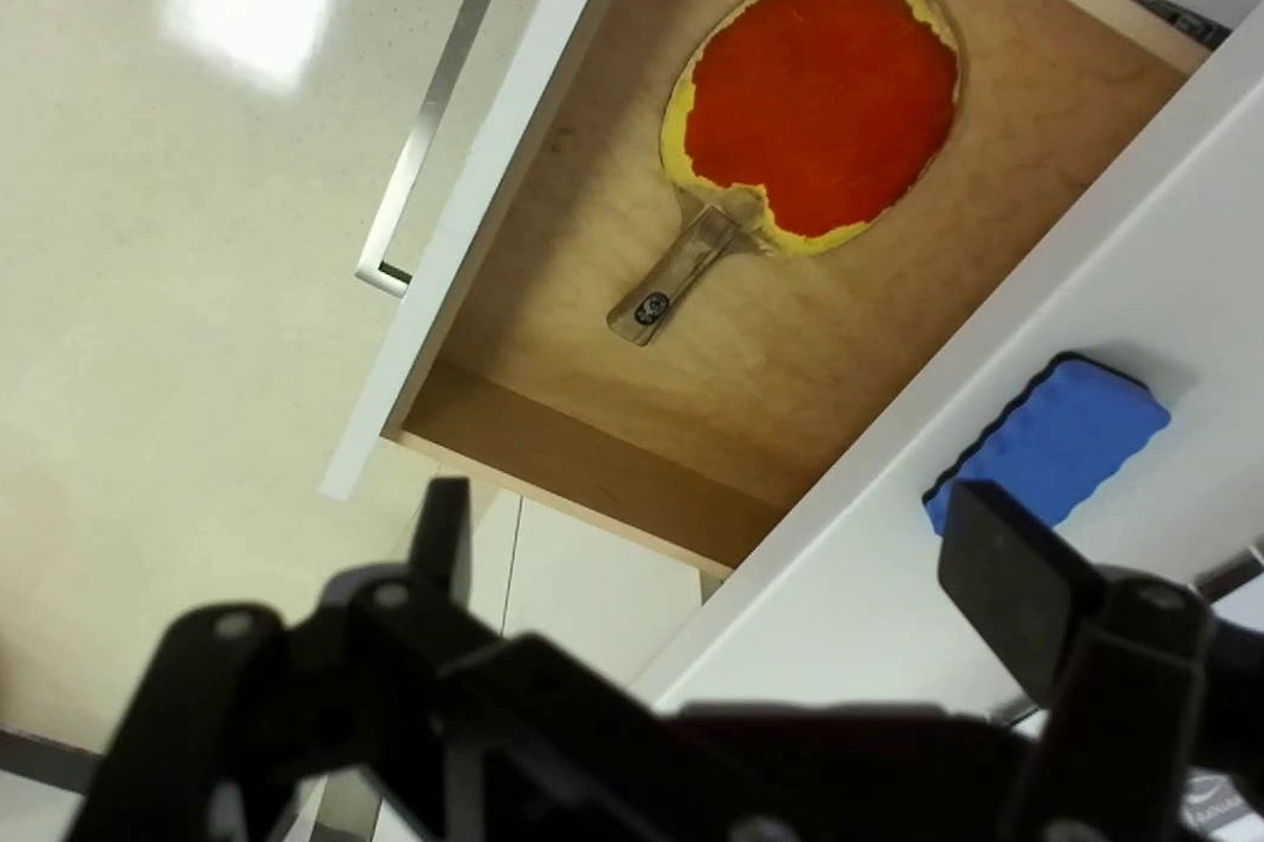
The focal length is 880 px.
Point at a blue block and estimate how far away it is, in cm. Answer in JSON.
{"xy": [1060, 440], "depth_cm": 40.1}
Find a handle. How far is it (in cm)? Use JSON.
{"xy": [671, 280], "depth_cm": 55.9}
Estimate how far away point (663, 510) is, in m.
0.592
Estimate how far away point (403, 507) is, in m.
1.495
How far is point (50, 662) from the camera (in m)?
1.809
